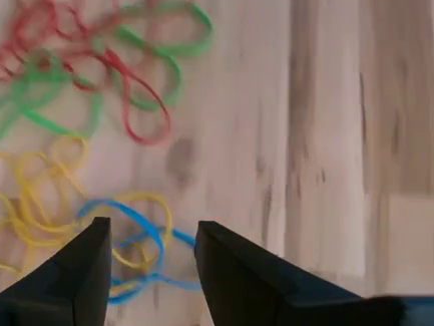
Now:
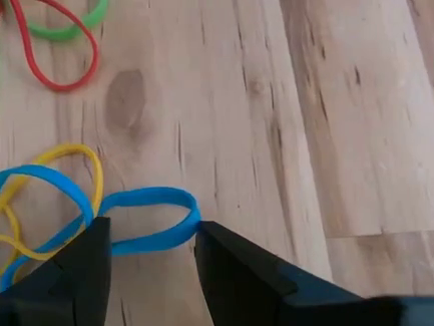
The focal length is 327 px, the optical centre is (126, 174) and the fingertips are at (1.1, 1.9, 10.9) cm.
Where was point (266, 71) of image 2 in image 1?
[270, 160]
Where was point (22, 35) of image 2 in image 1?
[122, 99]
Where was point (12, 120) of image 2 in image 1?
[105, 154]
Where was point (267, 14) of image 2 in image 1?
[278, 123]
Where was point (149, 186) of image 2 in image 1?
[186, 216]
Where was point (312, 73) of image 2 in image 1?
[297, 167]
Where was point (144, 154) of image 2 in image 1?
[186, 195]
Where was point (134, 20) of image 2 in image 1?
[196, 108]
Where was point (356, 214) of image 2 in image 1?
[304, 256]
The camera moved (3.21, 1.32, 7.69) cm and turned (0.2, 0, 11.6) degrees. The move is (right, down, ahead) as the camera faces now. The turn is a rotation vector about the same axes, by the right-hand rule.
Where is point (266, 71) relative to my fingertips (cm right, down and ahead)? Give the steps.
Match in image 1: (270, 160)
Lens distortion: small
Without the rotation = (270, 160) rotated by (-0.2, 0, -11.6) degrees = (264, 132)
Parallax in y = 132 − 71 = 61 px
Pixels from centre = 132 − 174 = -42 px
Depth = (focal length × move down − pixels from centre × move ahead) ÷ parallax = (327 × 1.32 − (-42) × 7.69) ÷ 61 = (431.64 − (-322.98)) ÷ 61 = 754.62 ÷ 61 = 12.4 cm
Right of the camera = (x − centre x) × depth ÷ focal length = (266 − 126) × 12.4 ÷ 327 = 5.3 cm
Down from the camera = (y − centre y) × depth ÷ focal length = (71 − 174) × 12.4 ÷ 327 = -3.9 cm
From the fingertips = (right, down, depth) − fingertips = (5.3, -3.9, 12.4) − (1.1, 1.9, 10.9) = (4.2, -5.8, 1.5) cm
Is that point where the fingertips would close? no
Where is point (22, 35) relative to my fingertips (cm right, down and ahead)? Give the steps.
Match in image 1: (122, 99)
Lens distortion: small
Without the rotation = (122, 99) rotated by (-0.2, 0, -11.6) degrees = (107, 103)
Parallax in x = 107 − 22 = 85 px
Pixels from centre = 107 − 126 = -19 px
Depth = (focal length × move right − pixels from centre × move ahead) ÷ parallax = (327 × 3.21 − (-19) × 7.69) ÷ 85 = (1049.67 − (-146.11)) ÷ 85 = 1195.78 ÷ 85 = 14.1 cm
Right of the camera = (x − centre x) × depth ÷ focal length = (22 − 126) × 14.1 ÷ 327 = -4.5 cm
Down from the camera = (y − centre y) × depth ÷ focal length = (35 − 174) × 14.1 ÷ 327 = -6.0 cm
From the fingertips = (right, down, depth) − fingertips = (-4.5, -6.0, 14.1) − (1.1, 1.9, 10.9) = (-5.6, -7.9, 3.2) cm
Is that point where the fingertips would close? no
